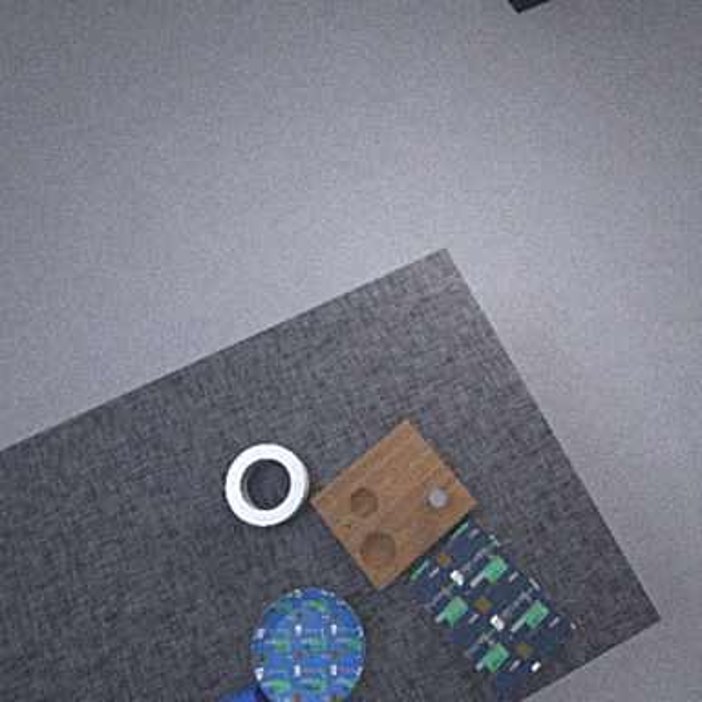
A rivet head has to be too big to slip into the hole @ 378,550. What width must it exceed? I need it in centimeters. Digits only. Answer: 5.2
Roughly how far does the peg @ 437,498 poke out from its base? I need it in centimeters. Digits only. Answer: 4.7
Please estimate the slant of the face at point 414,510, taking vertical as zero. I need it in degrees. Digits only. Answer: 90
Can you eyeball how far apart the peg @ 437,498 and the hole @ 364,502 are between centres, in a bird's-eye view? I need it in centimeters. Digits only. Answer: 10.6
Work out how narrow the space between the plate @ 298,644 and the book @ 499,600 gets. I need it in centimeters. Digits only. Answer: 8.1
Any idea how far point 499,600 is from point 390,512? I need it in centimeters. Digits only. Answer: 19.8
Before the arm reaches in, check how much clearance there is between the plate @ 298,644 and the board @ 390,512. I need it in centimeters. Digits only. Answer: 4.4
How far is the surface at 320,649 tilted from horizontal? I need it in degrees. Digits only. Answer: 0
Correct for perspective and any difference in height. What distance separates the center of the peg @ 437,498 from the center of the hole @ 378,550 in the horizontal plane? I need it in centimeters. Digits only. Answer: 11.1
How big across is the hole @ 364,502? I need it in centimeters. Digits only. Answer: 4.3
